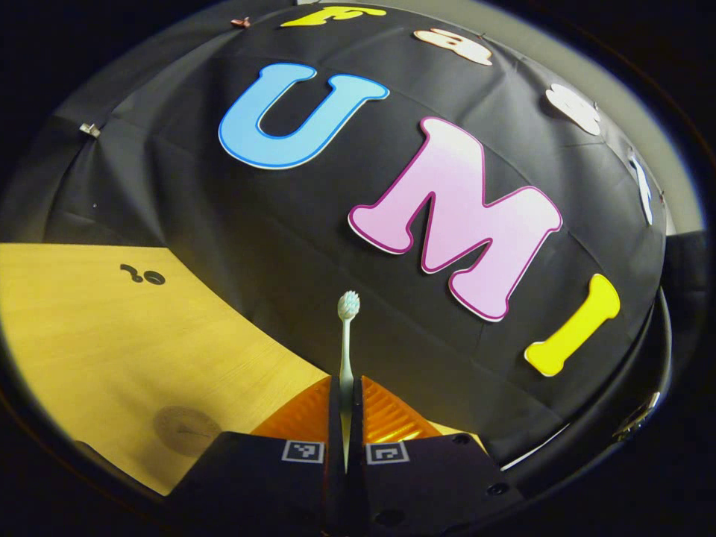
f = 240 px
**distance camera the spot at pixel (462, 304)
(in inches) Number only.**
15.9

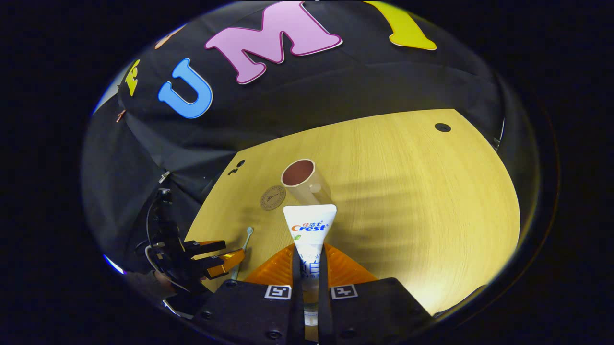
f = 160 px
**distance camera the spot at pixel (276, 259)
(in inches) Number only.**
4.2

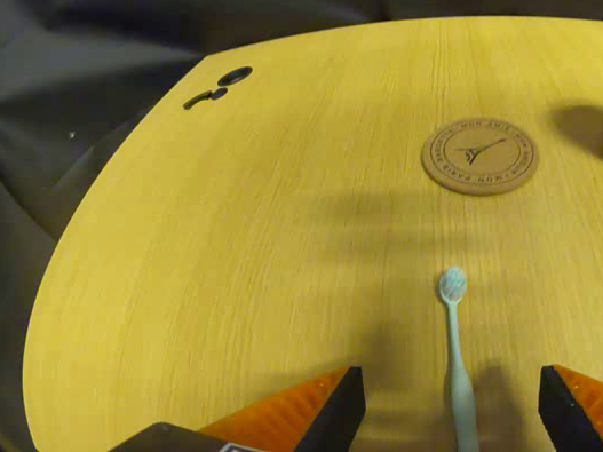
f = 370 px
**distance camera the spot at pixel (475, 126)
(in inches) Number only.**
10.9

